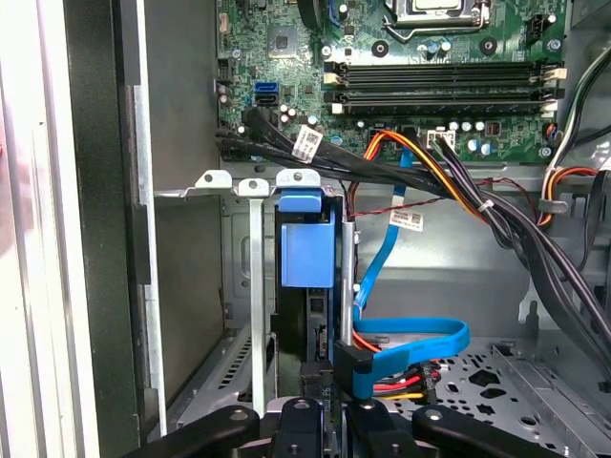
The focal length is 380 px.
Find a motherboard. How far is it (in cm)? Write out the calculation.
Position in the image: (468, 72)
Edges: (217, 81), (561, 81)
Span in pixels = 561 - 217 = 344 px
Physical span ~ 23.9 cm
Distance = focal length * physical span / span in pixels = 380 * 23.9 / 344 = 26.4 cm
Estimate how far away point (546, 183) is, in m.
0.260
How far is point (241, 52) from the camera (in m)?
0.281
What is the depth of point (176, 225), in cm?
21.3
